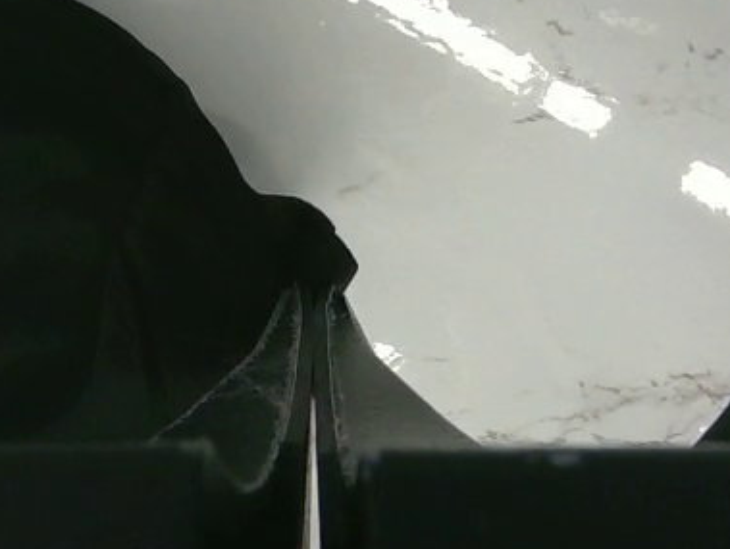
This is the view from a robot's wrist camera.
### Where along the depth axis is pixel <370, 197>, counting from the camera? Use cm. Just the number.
18.2

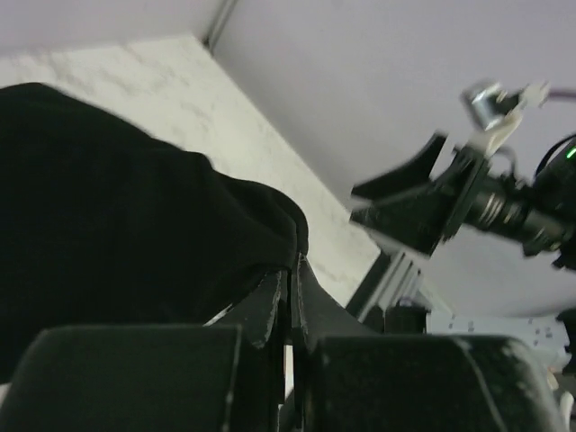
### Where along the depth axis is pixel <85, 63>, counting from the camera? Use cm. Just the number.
63.5

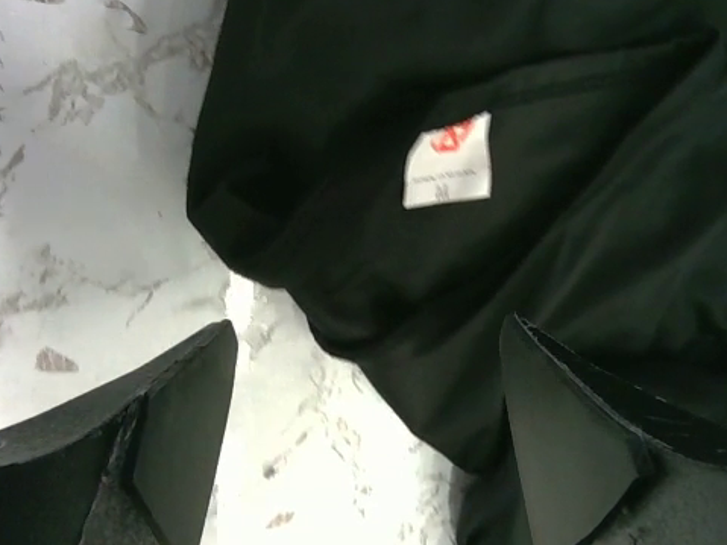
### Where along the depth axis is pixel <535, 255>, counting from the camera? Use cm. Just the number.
20.5

